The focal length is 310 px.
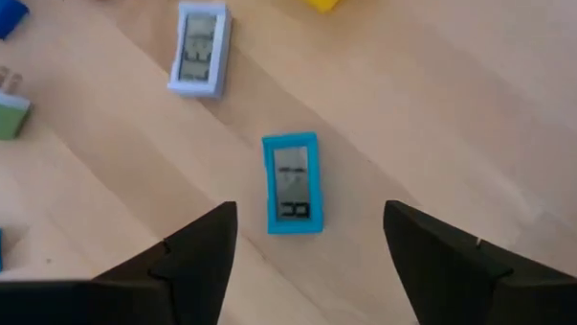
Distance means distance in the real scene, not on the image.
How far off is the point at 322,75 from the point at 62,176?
0.680ft

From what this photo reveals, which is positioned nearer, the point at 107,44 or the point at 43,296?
the point at 43,296

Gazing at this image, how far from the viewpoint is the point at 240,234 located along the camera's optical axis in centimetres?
21.1

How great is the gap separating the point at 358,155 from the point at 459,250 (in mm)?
138

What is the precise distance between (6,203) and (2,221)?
0.046ft

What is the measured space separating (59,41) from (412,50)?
0.865ft

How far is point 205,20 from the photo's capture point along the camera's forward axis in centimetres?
21.0

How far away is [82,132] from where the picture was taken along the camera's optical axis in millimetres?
231

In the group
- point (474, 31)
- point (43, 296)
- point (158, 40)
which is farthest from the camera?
point (158, 40)

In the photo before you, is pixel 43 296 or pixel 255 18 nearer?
pixel 43 296

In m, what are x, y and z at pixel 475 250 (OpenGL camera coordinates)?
(0.041, -0.019, -0.069)

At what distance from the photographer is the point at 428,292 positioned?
8.0 centimetres

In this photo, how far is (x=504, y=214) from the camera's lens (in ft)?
0.626

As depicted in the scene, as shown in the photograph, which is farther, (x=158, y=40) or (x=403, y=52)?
(x=158, y=40)

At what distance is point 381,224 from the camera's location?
200mm

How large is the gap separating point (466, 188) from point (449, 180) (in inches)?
0.44

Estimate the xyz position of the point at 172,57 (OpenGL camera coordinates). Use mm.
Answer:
(-85, 77, -225)

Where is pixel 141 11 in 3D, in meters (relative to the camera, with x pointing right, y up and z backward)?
(-0.111, 0.113, -0.231)

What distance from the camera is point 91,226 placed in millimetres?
225

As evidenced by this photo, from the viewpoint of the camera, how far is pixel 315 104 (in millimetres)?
210

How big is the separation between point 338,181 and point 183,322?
0.498ft

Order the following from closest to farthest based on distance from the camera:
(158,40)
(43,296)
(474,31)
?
(43,296), (474,31), (158,40)

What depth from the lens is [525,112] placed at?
0.632ft
